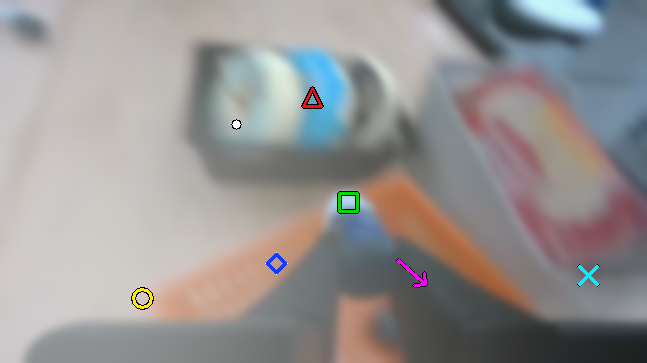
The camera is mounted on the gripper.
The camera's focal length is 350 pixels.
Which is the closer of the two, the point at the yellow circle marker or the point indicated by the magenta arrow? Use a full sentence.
When the point at the yellow circle marker and the point indicated by the magenta arrow are compared by distance to the camera, the closer is the point indicated by the magenta arrow.

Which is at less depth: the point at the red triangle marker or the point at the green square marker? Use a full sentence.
Between the point at the red triangle marker and the point at the green square marker, the lens is nearest to the point at the green square marker.

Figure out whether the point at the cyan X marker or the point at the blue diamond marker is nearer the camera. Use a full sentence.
Looking at the point at the blue diamond marker and the point at the cyan X marker, the camera sits closer to the point at the blue diamond marker.

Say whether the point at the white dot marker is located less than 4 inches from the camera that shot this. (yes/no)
no

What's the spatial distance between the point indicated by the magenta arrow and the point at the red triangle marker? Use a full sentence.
The distance separating the point indicated by the magenta arrow and the point at the red triangle marker is roughly 7.0 inches.

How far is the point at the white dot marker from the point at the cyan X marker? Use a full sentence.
In the real scene, the point at the white dot marker and the point at the cyan X marker are separated by 9.5 inches, point to point.

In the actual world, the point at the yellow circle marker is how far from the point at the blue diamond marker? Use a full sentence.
The distance of the point at the yellow circle marker from the point at the blue diamond marker is about 3.1 inches.

